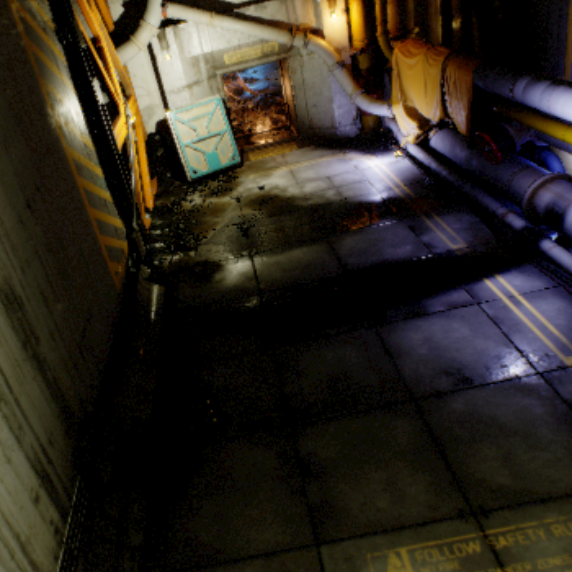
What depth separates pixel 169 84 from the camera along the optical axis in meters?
13.5

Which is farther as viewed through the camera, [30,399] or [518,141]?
[518,141]

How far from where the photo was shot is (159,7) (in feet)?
40.3

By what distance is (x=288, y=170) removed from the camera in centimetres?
1381

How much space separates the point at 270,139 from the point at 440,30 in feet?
18.1

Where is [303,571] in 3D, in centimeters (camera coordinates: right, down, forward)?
(11, 259, 511)

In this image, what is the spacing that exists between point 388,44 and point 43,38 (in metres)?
9.15

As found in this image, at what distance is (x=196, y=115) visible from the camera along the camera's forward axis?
45.2 ft

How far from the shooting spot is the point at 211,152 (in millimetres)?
14084

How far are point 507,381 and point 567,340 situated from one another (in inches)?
42.7

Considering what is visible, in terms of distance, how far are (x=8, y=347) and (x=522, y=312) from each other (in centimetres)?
650

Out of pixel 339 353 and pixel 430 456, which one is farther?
pixel 339 353

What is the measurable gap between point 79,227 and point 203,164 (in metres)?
7.94

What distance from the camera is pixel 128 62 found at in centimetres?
1339

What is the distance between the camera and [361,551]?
17.1ft

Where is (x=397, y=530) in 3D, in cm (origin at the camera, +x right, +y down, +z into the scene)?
(100, 227, 533)

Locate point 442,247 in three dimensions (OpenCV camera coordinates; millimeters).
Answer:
(2605, -718, 9393)

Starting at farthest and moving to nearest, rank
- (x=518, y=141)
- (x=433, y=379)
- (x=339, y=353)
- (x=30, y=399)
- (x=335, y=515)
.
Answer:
(x=518, y=141)
(x=339, y=353)
(x=433, y=379)
(x=335, y=515)
(x=30, y=399)

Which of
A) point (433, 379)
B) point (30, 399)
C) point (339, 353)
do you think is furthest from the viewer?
point (339, 353)

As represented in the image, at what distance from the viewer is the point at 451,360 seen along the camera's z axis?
23.3 feet

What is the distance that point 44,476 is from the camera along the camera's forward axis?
14.6 feet

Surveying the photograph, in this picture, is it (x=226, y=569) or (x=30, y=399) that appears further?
(x=226, y=569)

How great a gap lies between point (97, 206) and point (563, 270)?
6.92 meters
